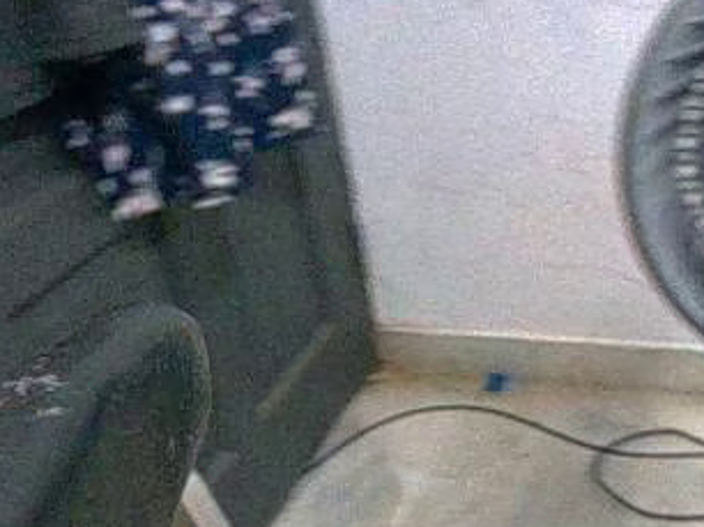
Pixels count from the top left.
Q1. Is it the spot at pixel column 631, row 180 or the spot at pixel column 118, row 417 that's closer to the camera?
A1. The spot at pixel column 118, row 417, I think.

Q2. Quick one: depth of the spot at pixel column 189, row 270, in centimeters? Roughly is fine.
A2. Roughly 106 cm.

Q3. Less than 60 cm from the camera: is that where the spot at pixel column 431, row 495 is? Return a boolean.
A3. false

Q4. Estimate how far from the lens the spot at pixel column 695, row 238 is. I need it in centimeters. Roughly is fine.
A4. Depth: 48 cm.

Q5. How far back from the lens is the spot at pixel column 134, row 245, in centimeters? Roughly is fine.
A5. It's 98 cm away.

Q6. At what distance from the camera does the spot at pixel column 700, row 40 appear, in centimeters? Roughly is fine.
A6. Somewhere near 46 cm.

Q7. Tell me how far it is between the spot at pixel column 700, row 40 and the spot at pixel column 134, row 245. I need it in centimeters. Roughly is fine.
A7. They're about 66 cm apart.

